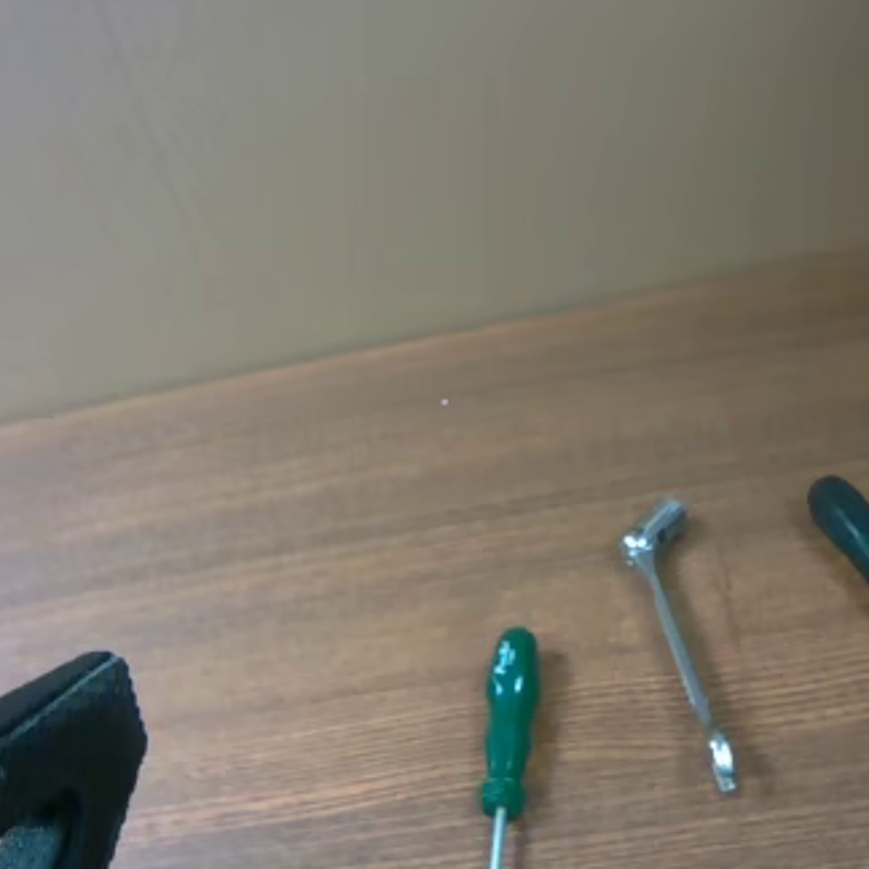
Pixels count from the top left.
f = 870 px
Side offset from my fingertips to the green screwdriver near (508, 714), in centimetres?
Left: 1.9 centimetres
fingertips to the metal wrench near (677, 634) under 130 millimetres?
No
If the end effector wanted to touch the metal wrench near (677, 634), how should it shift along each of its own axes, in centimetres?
Right: 4.2 centimetres, down: 14.6 centimetres, forward: 18.2 centimetres
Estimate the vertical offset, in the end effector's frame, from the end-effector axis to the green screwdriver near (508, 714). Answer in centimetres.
Down: 15.6 centimetres
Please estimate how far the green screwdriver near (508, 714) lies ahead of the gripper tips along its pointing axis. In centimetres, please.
About 15.2 centimetres
